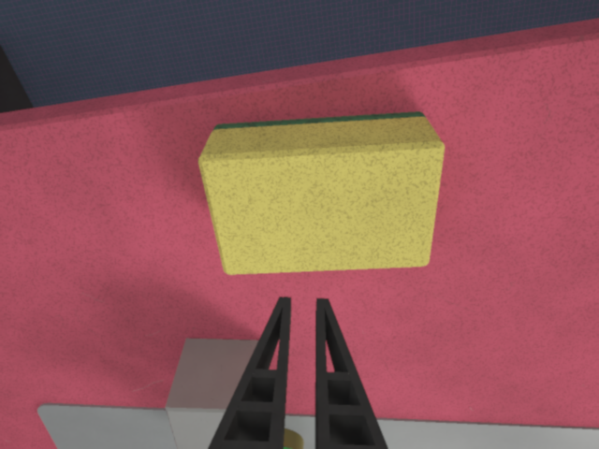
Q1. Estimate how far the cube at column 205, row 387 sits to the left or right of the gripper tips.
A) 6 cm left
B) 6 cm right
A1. A)

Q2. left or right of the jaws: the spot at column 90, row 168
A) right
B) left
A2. B)

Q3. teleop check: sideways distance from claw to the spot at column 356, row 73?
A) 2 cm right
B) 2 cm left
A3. A)

